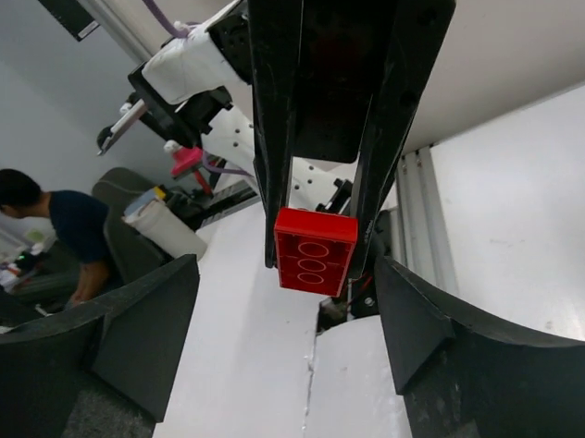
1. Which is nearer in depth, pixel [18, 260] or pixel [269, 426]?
Pixel [269, 426].
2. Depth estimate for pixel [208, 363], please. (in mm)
~655 millimeters.
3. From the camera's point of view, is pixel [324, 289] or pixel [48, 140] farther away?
Pixel [48, 140].
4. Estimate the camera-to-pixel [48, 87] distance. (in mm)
~2135 millimeters.
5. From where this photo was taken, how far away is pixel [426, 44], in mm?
~145 millimeters.
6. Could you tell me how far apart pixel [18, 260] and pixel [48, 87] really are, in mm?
~1158 millimeters.
